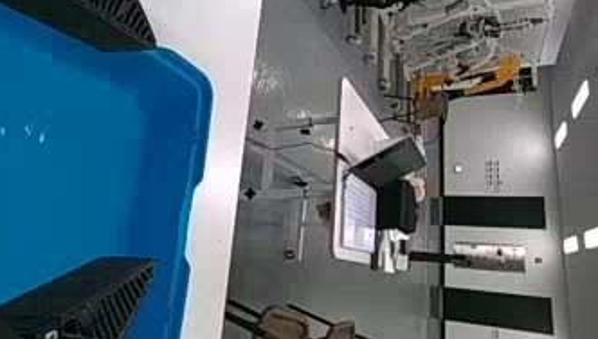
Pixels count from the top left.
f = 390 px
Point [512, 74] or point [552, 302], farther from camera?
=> Point [552, 302]
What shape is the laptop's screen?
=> Rectangular
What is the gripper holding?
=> Nothing visible
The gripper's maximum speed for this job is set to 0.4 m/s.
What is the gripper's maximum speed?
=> The gripper's maximum speed is 0.4 m/s.
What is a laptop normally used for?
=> It is normally used for computing tasks such as typing, browsing and running software.
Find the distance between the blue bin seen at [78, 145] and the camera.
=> Approx. 0.37 m
